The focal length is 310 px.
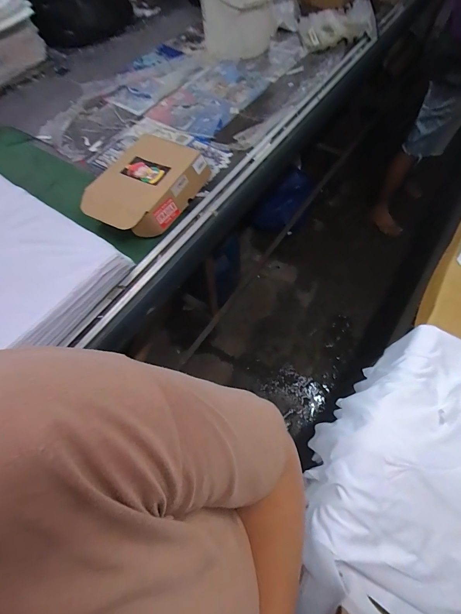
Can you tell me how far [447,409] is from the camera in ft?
2.124

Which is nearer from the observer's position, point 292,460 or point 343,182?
point 292,460

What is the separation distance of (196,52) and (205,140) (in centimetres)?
55.4

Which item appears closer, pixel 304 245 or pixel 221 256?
pixel 221 256

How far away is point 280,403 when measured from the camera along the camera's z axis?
145.4cm

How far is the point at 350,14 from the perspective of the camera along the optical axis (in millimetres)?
1280

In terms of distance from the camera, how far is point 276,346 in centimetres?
152.8

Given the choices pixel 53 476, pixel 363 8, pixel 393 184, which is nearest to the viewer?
pixel 53 476

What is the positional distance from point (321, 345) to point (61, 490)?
1575mm

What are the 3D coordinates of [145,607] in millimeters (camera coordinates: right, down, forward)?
(-46, 164, 170)

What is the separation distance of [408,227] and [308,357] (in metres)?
0.955

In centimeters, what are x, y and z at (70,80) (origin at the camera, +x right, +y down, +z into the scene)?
(-57.1, -80.9, 110.7)

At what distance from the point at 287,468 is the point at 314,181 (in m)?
1.886

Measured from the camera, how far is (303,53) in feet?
4.331

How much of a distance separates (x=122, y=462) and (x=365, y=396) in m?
0.690

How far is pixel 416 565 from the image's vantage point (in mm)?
540

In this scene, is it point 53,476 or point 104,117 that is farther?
point 104,117

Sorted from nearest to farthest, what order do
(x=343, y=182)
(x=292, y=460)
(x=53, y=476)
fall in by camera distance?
1. (x=53, y=476)
2. (x=292, y=460)
3. (x=343, y=182)

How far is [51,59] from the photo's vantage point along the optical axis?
1.196 metres

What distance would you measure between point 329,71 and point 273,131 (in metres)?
0.447

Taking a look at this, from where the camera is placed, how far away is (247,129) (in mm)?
1055

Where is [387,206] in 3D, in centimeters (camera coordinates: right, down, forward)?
(90.6, -58.3, 179.5)

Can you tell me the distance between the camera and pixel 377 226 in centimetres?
183.8
